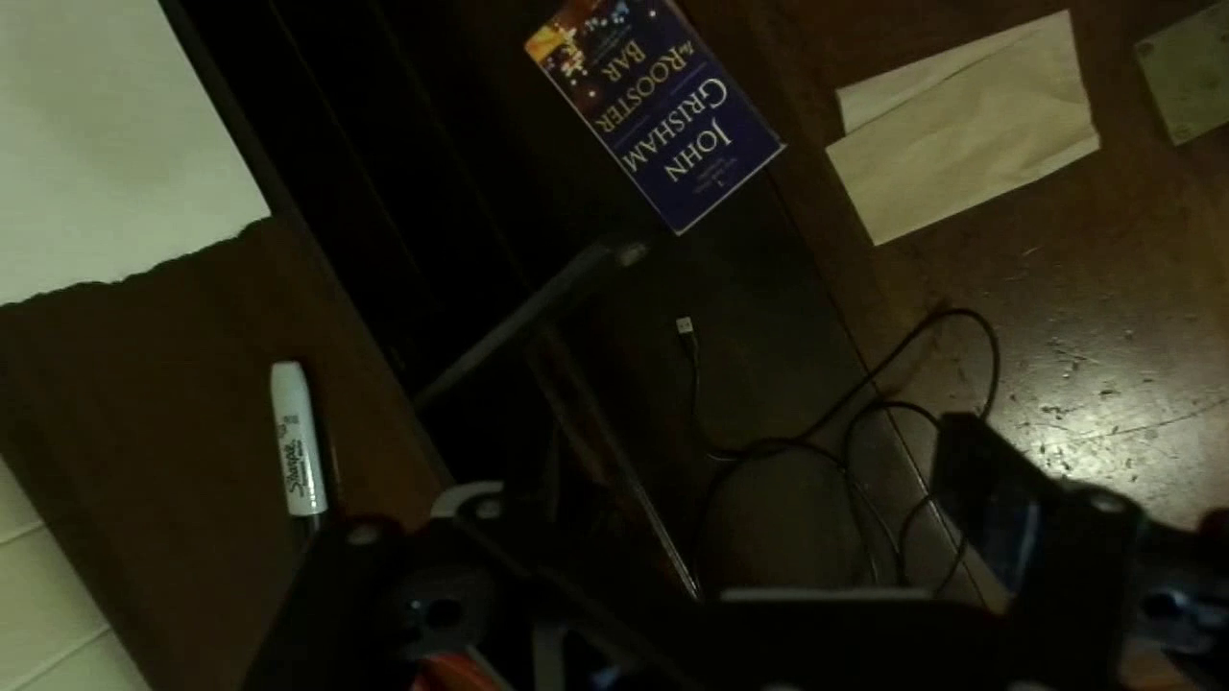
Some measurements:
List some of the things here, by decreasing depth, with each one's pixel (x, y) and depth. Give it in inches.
- blue paperback book: [640, 77]; 21.1 in
- torn white paper: [942, 135]; 20.9 in
- metal plate: [1185, 65]; 19.7 in
- white Sharpie marker: [302, 477]; 15.2 in
- torn white paper: [116, 161]; 15.2 in

